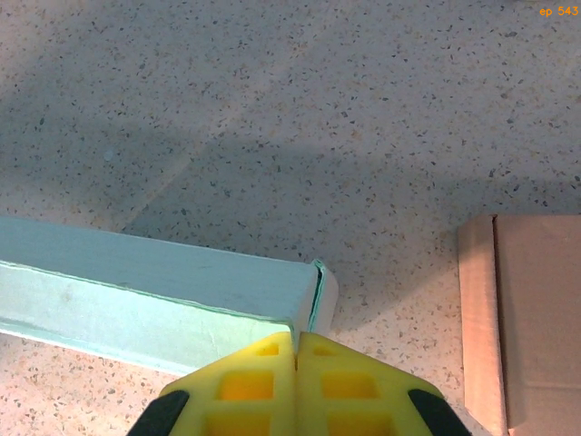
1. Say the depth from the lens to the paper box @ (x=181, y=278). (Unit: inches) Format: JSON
{"result_in": 4.3}
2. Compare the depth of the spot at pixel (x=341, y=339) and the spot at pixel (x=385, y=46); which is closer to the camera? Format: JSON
{"result": "spot at pixel (x=341, y=339)"}
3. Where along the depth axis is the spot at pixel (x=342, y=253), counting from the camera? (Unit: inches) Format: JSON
{"result_in": 8.5}
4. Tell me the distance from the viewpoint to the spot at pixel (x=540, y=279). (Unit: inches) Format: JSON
{"result_in": 6.4}
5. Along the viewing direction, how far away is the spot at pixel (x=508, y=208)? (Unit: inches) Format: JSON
{"result_in": 8.3}
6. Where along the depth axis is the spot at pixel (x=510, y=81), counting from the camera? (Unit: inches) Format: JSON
{"result_in": 8.8}
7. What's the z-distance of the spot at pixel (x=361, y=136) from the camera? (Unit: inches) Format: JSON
{"result_in": 9.0}
